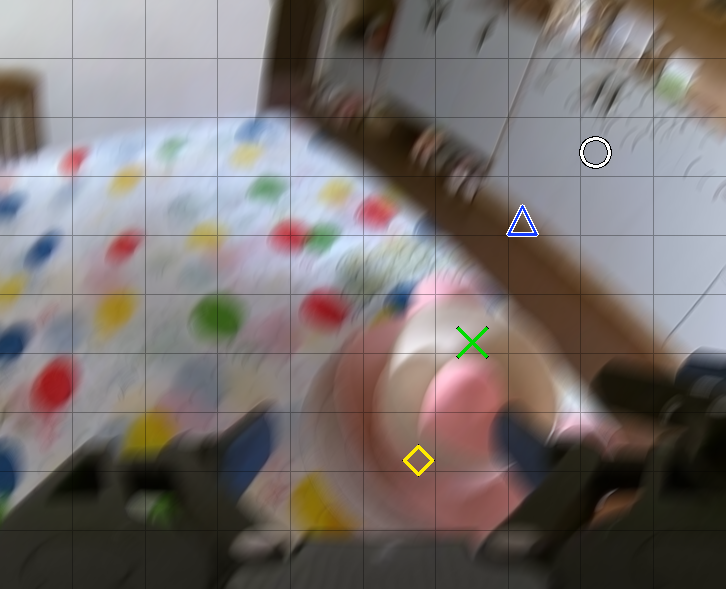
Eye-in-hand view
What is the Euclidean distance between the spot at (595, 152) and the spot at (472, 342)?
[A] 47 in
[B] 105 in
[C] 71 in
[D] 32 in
[C]
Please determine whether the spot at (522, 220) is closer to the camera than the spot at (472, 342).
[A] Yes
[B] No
[B]
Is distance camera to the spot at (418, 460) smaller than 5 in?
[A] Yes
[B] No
[B]
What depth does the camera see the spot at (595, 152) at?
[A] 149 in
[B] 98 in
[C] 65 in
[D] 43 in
[C]
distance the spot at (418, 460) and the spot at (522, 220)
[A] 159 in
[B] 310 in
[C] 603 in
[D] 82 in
[D]
